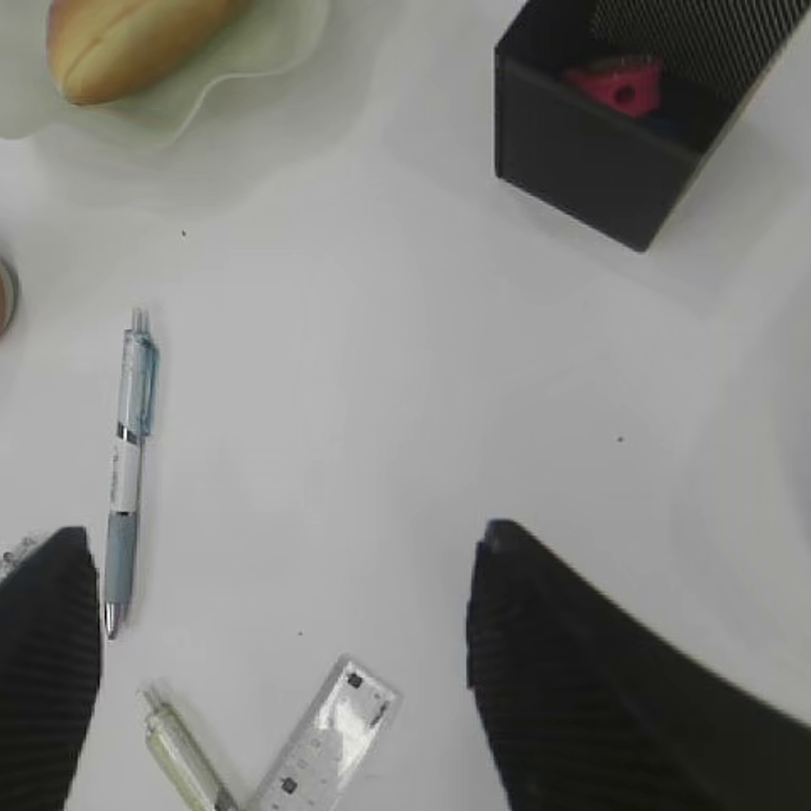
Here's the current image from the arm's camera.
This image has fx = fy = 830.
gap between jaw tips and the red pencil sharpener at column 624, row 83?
25.9 centimetres.
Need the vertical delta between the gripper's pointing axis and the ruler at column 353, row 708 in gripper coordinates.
19.6 centimetres down.
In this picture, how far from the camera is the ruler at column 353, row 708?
34.5 centimetres.
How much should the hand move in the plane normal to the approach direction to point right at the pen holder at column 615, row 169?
11.5 centimetres right, then 2.0 centimetres up.
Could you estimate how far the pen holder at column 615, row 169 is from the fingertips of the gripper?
21.3 centimetres.
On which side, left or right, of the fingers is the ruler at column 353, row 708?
Right.
